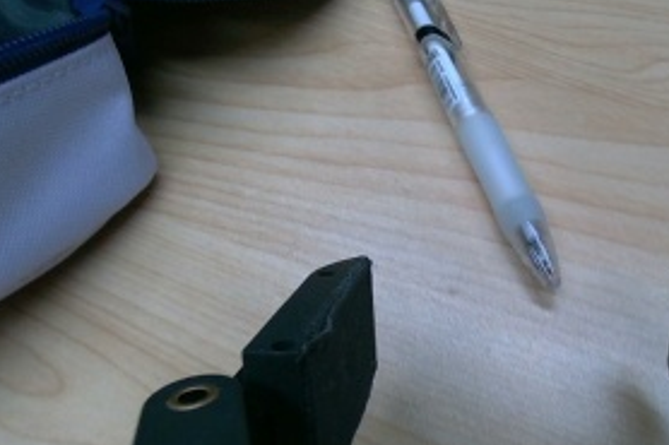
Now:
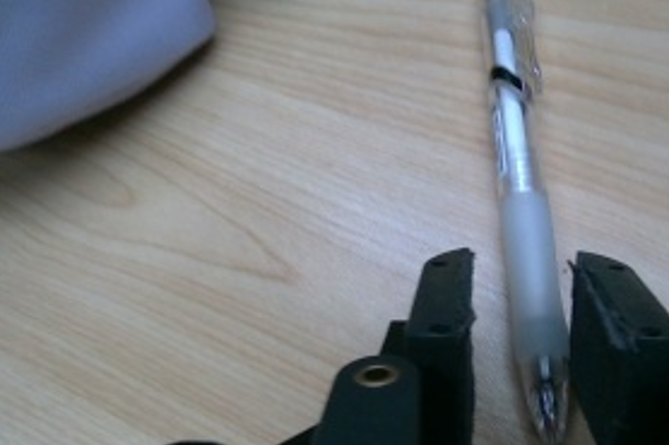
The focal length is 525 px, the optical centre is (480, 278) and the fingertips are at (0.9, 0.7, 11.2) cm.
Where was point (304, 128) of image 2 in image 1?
[257, 285]
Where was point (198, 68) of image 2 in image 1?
[139, 215]
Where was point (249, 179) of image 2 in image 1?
[194, 352]
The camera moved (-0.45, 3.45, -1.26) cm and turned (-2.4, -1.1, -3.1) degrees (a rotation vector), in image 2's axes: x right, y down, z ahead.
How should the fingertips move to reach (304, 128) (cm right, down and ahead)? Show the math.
In image 1: (257, 285)
Lens distortion: small
Without the rotation = (257, 285) rotated by (2.4, 1.1, 3.1) degrees = (269, 251)
Disparity in y = 251 − 128 = 123 px
Pixels from centre = 251 − 278 = -27 px
Depth = (focal length × move down − pixels from centre × move ahead) ÷ disparity = (525 × 3.45 − (-27) × (-1.26)) ÷ 123 = (1811.25 − 34.02) ÷ 123 = 1777.23 ÷ 123 = 14.4 cm
Right of the camera = (x − centre x) × depth ÷ focal length = (304 − 480) × 14.4 ÷ 525 = -4.8 cm
Down from the camera = (y − centre y) × depth ÷ focal length = (128 − 278) × 14.4 ÷ 525 = -4.1 cm
Offset = (right, down, depth) − fingertips = (-4.8, -4.1, 14.4) − (0.9, 0.7, 11.2) = (-5.7, -4.8, 3.2) cm
Between the fingers? no
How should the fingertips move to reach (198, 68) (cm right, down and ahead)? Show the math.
In image 1: (139, 215)
Lens distortion: small
Without the rotation = (139, 215) rotated by (2.4, 1.1, 3.1) degrees = (155, 175)
Disparity in y = 175 − 68 = 107 px
Pixels from centre = 175 − 278 = -103 px
Depth = (focal length × move down − pixels from centre × move ahead) ÷ disparity = (525 × 3.45 − (-103) × (-1.26)) ÷ 107 = (1811.25 − 129.78) ÷ 107 = 1681.47 ÷ 107 = 15.7 cm
Right of the camera = (x − centre x) × depth ÷ focal length = (198 − 480) × 15.7 ÷ 525 = -8.4 cm
Down from the camera = (y − centre y) × depth ÷ focal length = (68 − 278) × 15.7 ÷ 525 = -6.3 cm
Offset = (right, down, depth) − fingertips = (-8.4, -6.3, 15.7) − (0.9, 0.7, 11.2) = (-9.3, -7.0, 4.5) cm
Between the fingers? no
